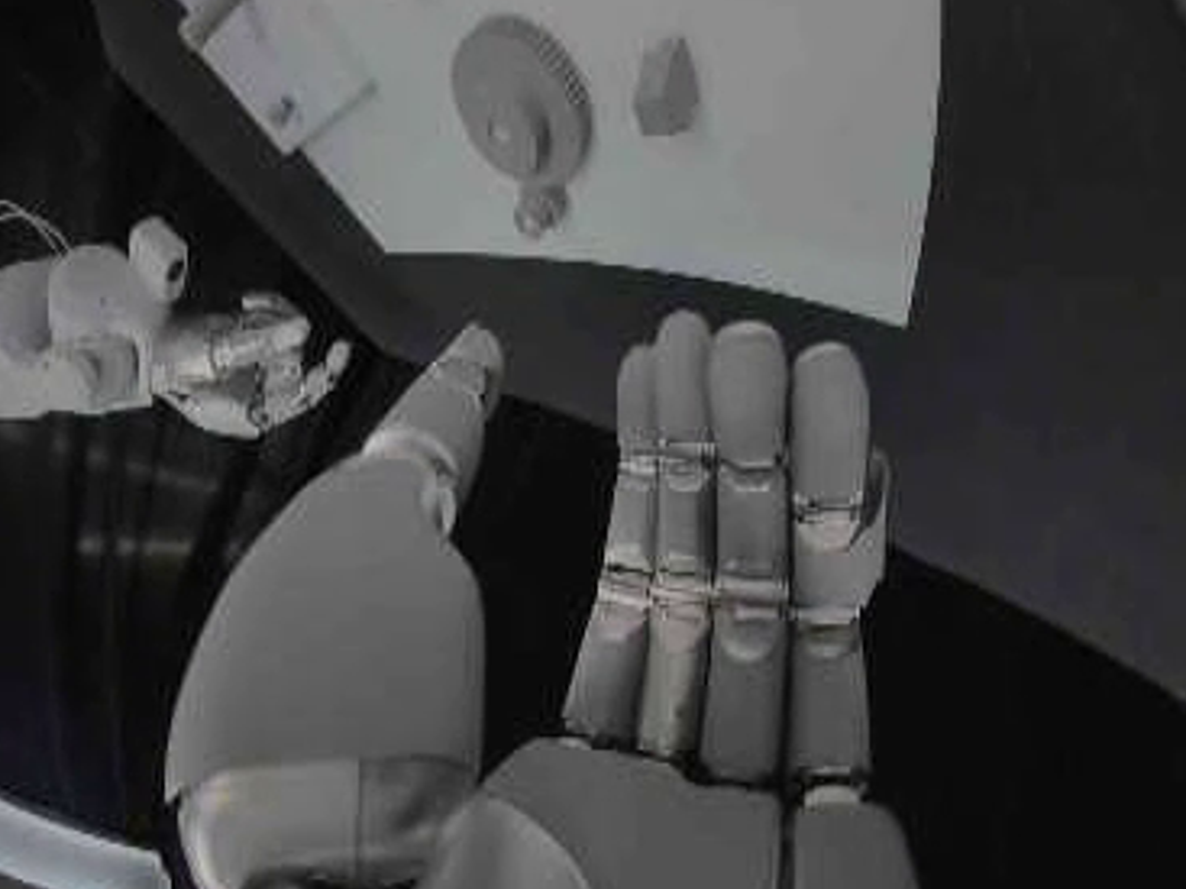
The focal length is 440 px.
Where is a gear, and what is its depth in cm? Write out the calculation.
Position in the image: (521, 101)
Edge pixels: (483, 22), (562, 181)
Apparent size = sqrt((562 - 483)^2 + (181 - 22)^2) = 178 px
Actual size ≈ 5.7 cm
Distance = focal length * actual size / apparent size = 440 * 5.7 / 178 = 14.1 cm
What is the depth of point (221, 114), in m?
0.28
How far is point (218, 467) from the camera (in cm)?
110.2
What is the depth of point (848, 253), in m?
0.12
